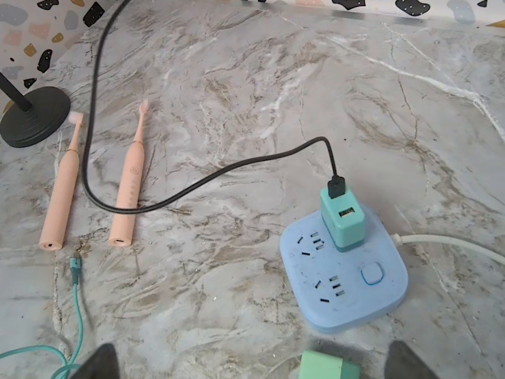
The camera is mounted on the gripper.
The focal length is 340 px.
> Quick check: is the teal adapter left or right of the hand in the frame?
Right.
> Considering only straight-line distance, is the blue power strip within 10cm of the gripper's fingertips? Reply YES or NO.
NO.
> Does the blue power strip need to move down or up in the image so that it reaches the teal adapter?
Up.
